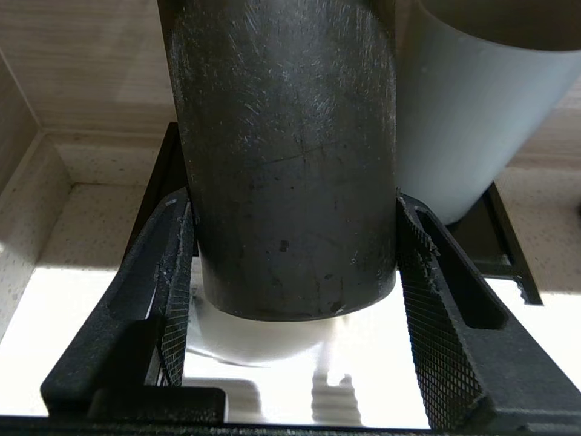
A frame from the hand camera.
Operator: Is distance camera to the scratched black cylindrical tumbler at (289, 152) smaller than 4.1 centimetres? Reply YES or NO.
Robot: NO.
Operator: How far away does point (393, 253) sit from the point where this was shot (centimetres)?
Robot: 11.0 centimetres.
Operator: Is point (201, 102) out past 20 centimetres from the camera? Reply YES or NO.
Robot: NO.
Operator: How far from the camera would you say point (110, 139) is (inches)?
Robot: 11.2 inches.
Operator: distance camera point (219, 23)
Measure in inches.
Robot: 3.2 inches.
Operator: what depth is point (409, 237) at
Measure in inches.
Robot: 4.2 inches.
